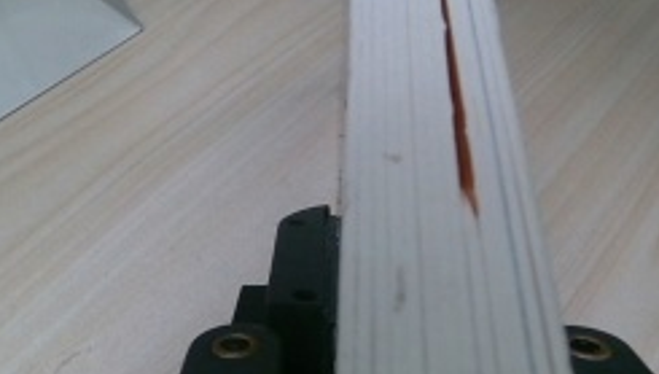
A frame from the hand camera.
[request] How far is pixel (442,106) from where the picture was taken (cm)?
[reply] 9 cm.
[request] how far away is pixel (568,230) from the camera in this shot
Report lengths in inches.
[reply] 8 in.
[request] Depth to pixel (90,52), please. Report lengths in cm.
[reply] 24 cm.
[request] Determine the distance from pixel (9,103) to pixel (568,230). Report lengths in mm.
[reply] 212 mm.
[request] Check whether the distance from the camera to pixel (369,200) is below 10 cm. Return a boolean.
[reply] True
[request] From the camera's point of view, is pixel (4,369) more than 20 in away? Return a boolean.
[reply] False
